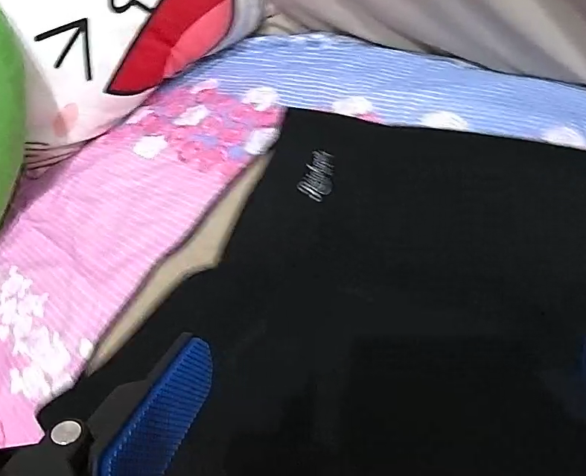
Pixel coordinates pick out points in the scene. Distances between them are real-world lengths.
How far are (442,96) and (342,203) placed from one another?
0.175 metres

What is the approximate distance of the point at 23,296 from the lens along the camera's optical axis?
13.74 inches

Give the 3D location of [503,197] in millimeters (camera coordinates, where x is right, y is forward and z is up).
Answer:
(130, 261, 25)

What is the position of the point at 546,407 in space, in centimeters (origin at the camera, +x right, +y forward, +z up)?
(11.6, 18.4, -8.5)

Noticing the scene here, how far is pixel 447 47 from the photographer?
1.409 ft

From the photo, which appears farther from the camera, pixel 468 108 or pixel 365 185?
pixel 468 108

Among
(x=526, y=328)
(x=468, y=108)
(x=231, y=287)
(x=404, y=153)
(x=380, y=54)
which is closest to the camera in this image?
(x=526, y=328)

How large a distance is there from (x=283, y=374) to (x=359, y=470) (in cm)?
6.6

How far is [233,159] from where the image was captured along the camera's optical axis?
1.334ft

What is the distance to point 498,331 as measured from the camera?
214mm

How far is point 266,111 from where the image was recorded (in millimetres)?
451

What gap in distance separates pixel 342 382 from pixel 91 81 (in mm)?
432

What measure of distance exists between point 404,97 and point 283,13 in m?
0.233

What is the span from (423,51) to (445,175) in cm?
23.5

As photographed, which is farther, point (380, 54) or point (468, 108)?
point (380, 54)

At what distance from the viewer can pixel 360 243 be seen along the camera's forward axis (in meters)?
0.281

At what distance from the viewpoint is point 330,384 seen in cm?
22.9

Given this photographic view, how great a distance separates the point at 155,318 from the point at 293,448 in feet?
0.418

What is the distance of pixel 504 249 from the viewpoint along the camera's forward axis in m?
0.237

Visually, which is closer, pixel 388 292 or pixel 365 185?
pixel 388 292

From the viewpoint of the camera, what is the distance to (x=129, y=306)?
12.06 inches

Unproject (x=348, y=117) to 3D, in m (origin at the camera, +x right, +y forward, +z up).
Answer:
(0.045, 0.379, 0.103)

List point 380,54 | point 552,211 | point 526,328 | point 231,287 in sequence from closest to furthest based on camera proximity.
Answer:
point 526,328 < point 552,211 < point 231,287 < point 380,54
